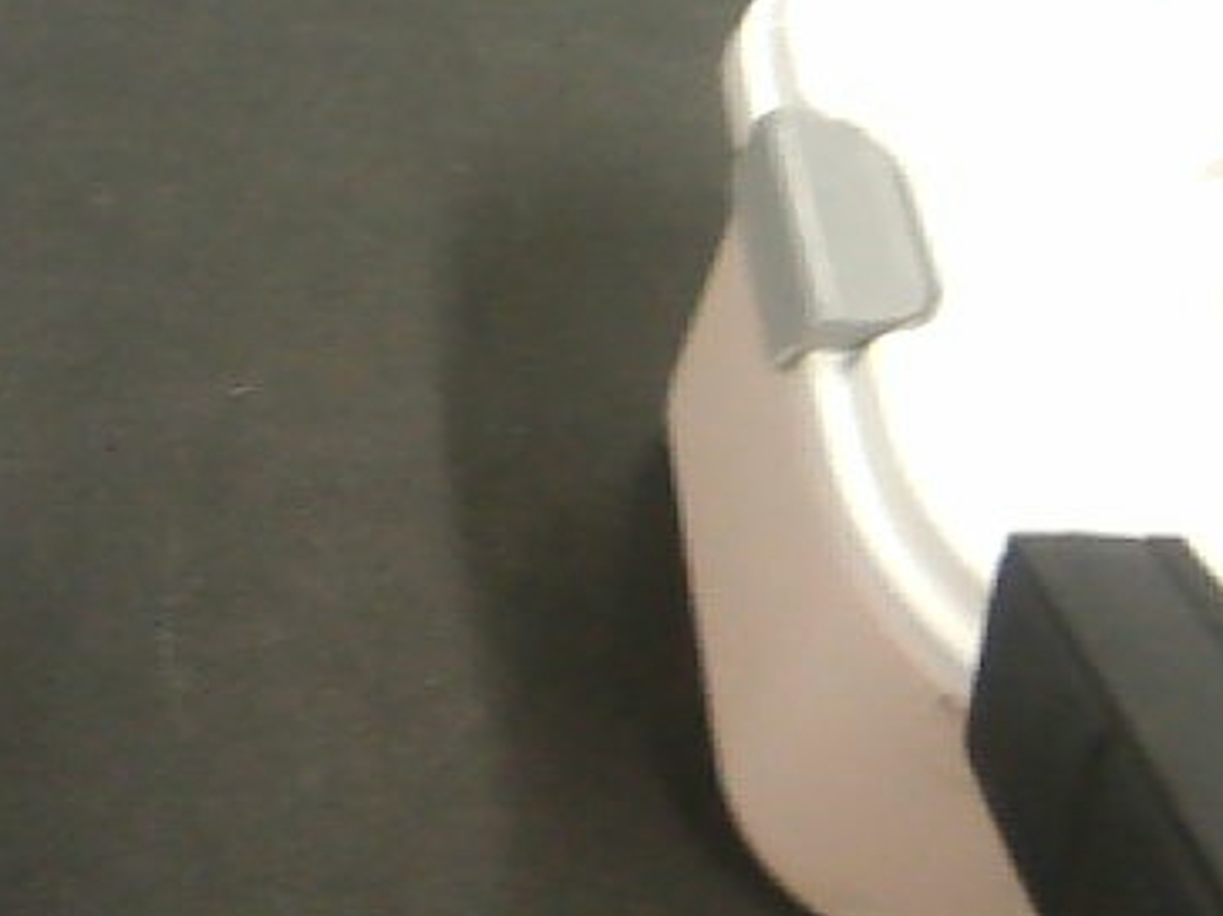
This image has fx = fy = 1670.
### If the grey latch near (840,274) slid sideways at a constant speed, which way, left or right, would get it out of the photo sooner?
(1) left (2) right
(2)

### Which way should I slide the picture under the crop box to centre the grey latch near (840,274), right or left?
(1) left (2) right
(1)

